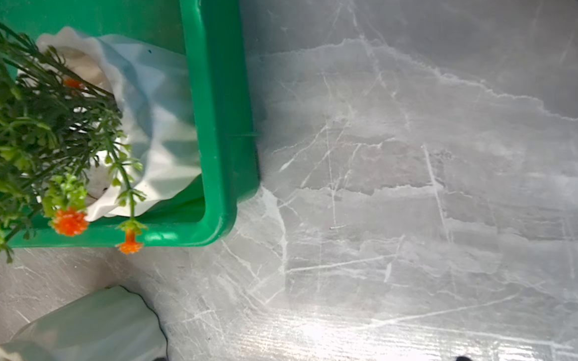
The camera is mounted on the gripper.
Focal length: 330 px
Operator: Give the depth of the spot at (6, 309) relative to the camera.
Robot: From the viewpoint of this photo, the spot at (6, 309) is 0.351 m away.
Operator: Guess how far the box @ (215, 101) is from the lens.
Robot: From the viewpoint of this photo, the box @ (215, 101) is 0.155 m away.
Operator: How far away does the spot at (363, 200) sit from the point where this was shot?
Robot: The spot at (363, 200) has a depth from the camera of 0.194 m.
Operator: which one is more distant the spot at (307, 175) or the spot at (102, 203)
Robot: Depth comparison of the spot at (307, 175) and the spot at (102, 203): the farther is the spot at (307, 175).
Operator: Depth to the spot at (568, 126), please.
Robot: The camera sees the spot at (568, 126) at a depth of 0.150 m.
